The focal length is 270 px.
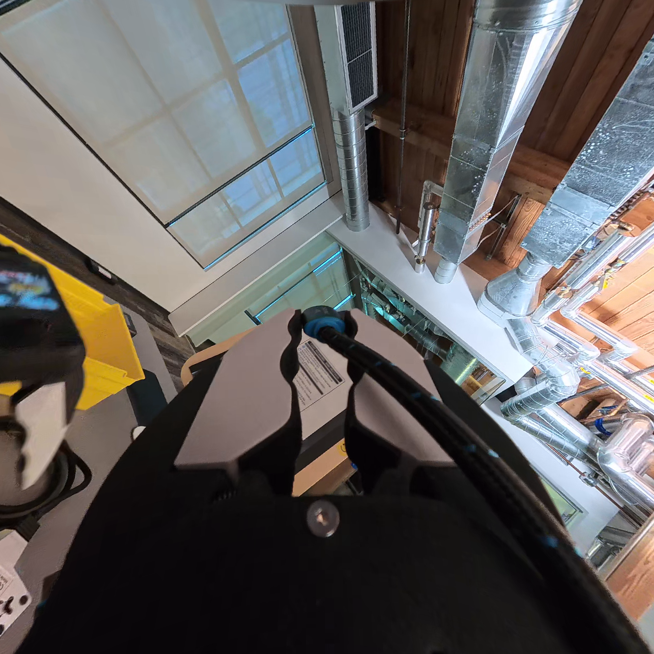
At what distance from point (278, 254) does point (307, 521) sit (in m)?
3.83

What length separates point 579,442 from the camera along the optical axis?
2.78 metres

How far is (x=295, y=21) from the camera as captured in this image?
7.891ft

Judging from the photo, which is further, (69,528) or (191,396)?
(69,528)

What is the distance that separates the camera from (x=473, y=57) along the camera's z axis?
4.723 ft

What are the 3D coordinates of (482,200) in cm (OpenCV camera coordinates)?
(117.4, -95.6, 206.6)

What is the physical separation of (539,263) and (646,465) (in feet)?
6.92

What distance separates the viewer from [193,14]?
6.820ft

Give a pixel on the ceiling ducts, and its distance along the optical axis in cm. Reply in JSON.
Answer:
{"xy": [488, 124], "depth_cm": 160.9}

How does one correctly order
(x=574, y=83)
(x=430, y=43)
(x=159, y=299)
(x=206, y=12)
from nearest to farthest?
1. (x=574, y=83)
2. (x=206, y=12)
3. (x=430, y=43)
4. (x=159, y=299)

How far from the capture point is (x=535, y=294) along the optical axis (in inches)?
93.22

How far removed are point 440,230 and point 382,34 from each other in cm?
187.6

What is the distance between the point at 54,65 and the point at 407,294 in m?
3.37

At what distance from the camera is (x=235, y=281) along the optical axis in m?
3.63

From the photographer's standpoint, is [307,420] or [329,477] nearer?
[307,420]

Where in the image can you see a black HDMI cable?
(407, 382)

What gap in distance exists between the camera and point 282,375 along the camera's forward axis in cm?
8.8

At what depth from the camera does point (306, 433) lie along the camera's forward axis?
1.613ft

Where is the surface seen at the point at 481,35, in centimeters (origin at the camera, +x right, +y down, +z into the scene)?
(76.3, -143.8, 135.3)
